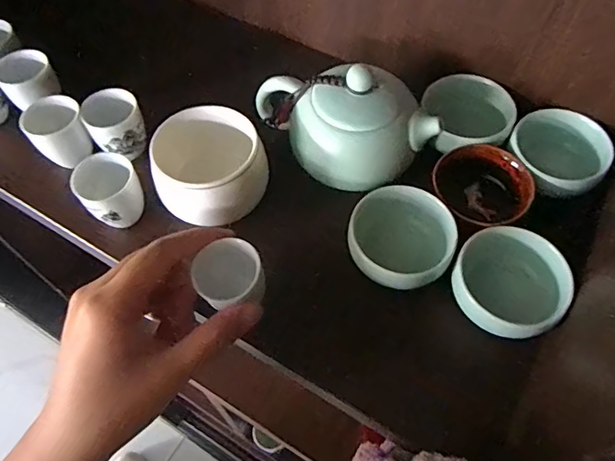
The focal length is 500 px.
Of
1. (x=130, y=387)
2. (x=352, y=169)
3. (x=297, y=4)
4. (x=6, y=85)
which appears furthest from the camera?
(x=297, y=4)

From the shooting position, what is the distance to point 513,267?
0.896 ft

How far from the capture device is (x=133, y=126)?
32.7 centimetres

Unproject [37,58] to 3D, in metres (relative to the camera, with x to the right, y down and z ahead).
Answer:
(-0.189, -0.120, 0.349)

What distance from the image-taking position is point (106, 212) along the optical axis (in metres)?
0.294

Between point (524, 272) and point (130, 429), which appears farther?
point (524, 272)

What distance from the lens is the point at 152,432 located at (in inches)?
49.49

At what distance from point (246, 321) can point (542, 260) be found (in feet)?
0.522

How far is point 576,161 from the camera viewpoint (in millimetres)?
324

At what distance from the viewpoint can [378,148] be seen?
301 millimetres

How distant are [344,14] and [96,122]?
0.190 m

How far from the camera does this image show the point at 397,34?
35.5cm

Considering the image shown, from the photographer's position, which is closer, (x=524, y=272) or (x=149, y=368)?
(x=149, y=368)

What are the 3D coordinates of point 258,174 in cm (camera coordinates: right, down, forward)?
(-2.9, -3.3, 29.8)

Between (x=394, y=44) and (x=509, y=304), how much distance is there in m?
0.203

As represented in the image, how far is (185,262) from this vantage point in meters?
0.264

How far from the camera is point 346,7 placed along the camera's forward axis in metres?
0.359

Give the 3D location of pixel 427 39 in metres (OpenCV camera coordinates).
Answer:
(0.083, -0.133, 0.347)

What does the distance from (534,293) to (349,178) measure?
123 millimetres

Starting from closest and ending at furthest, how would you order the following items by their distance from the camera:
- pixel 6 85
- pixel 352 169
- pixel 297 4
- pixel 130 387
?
pixel 130 387 < pixel 352 169 < pixel 6 85 < pixel 297 4

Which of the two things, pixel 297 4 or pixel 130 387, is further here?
pixel 297 4

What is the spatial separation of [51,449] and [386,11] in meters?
0.328
